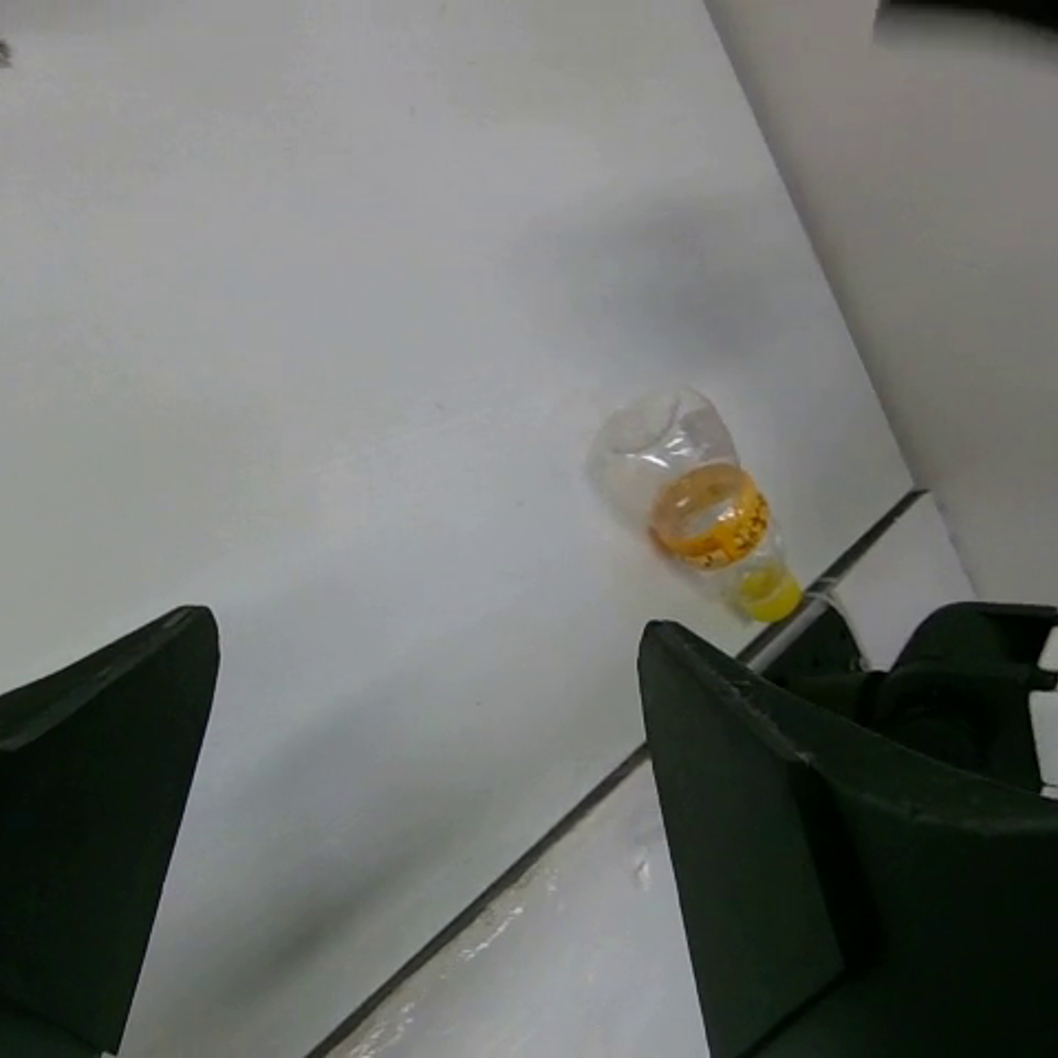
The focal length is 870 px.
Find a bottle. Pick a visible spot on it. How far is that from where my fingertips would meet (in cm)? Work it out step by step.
Where the fingertips would meet: at (423, 634), depth ~ 14.9 cm
Bottle: at (666, 468), depth ~ 48.0 cm
Ahead = object depth - fingertip depth = 48.0 - 14.9 = 33.1 cm
Right of the fingertips ~ 12.1 cm
Down from the fingertips ~ -5.5 cm
Total distance = sqrt(ahead**2 + right**2 + down**2) = sqrt(33.1**2 + 12.1**2 + (-5.5)**2) = 35.7 cm
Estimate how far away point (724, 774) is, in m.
0.101
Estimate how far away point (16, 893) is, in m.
0.085
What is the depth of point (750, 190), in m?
0.634
